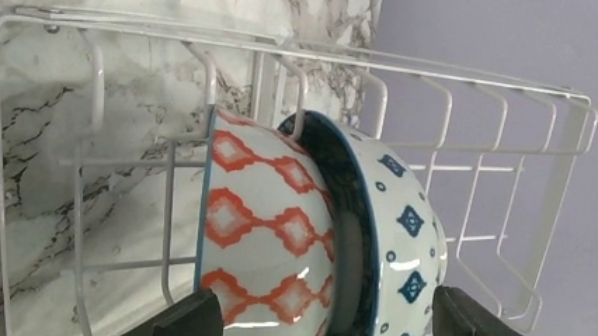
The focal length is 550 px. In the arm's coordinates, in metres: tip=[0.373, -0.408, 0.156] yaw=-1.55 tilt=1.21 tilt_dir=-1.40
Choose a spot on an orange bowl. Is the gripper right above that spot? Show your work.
Orange bowl: at (265, 265)
Going straight down, the gripper lands at: (246, 275)
Error right in the picture ≈ 0.006 m
Error up in the picture ≈ 0.000 m
Picture right, in the arm's axes = (cos(yaw), sin(yaw)) = (cos(-1.55), sin(-1.55)) = (0.021, -1.000)
Picture up, in the arm's axes = (-sin(yaw), cos(yaw)) = (1.000, 0.021)
Move = error right · picture right + error up · picture up = 0.006 · (0.021, -1.000) + 0.000 · (1.000, 0.021) = (0.000, -0.006) m
Goal = tip + move = (0.373, -0.408) + (0.000, -0.006) = (0.373, -0.414) m
Length of the move = √(0.000² + (-0.006)²) = 0.006 m
Lined up (within 0.02 m)? 0.006 < 0.02, so yes
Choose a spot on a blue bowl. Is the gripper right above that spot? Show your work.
Blue bowl: at (397, 253)
Going straight down, the gripper lands at: (246, 275)
Error right in the picture ≈ 0.037 m
Error up in the picture ≈ -0.014 m (measured in the arm's xy plane; from this camera angle, the point appears above the landing spot)
Picture right, in the arm's axes = (cos(yaw), sin(yaw)) = (cos(-1.55), sin(-1.55)) = (0.021, -1.000)
Picture up, in the arm's axes = (-sin(yaw), cos(yaw)) = (1.000, 0.021)
Move = error right · picture right + error up · picture up = 0.037 · (0.021, -1.000) + (-0.014) · (1.000, 0.021) = (-0.013, -0.037) m
Goal = tip + move = (0.373, -0.408) + (-0.013, -0.037) = (0.360, -0.445) m
Length of the move = √((-0.013)² + (-0.037)²) = 0.039 m
Lined up (within 0.02 m)? 0.039 ≥ 0.02, so no
